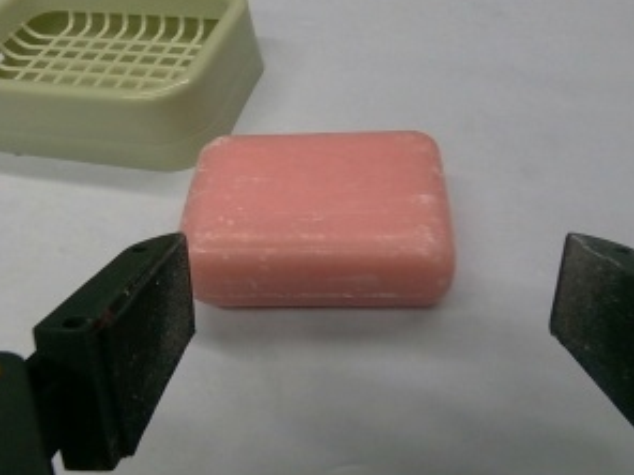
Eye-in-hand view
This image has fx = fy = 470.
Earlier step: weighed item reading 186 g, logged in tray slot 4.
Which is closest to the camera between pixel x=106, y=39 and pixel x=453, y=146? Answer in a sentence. Out of pixel x=106, y=39 and pixel x=453, y=146, closest to the camera is pixel x=453, y=146.
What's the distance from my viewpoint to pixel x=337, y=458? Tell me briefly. The camera's distance to pixel x=337, y=458 comes out to 11.8 centimetres.
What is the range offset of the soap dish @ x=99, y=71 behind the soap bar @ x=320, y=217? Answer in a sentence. The additional distance from the camera to the soap dish @ x=99, y=71, beyond the soap bar @ x=320, y=217, is 8.1 centimetres.
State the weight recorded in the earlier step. 186 g
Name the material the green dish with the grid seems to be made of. Plastic
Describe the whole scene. A pink, rounded rectangular bar that looks like soap lies on a plain whitish surface. Behind it to the left is part of a light green dish with a grid inside. Two dark gripper fingers reach in from the left and right edges.
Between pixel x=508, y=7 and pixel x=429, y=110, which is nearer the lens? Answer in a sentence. Of pixel x=429, y=110 and pixel x=508, y=7, the camera is closer to pixel x=429, y=110.
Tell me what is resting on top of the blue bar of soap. The bar is pink, and nothing is on it.
